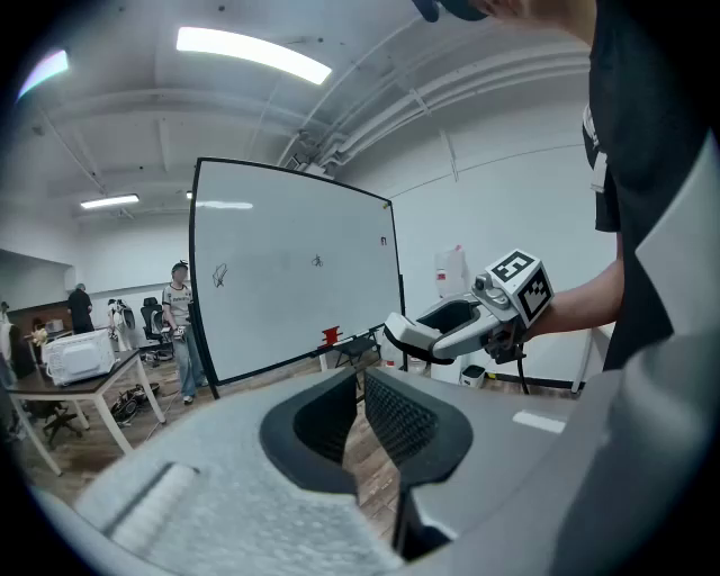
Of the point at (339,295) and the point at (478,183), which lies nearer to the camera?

the point at (339,295)

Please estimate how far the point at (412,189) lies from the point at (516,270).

84.7 inches

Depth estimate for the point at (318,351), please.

34.2 inches

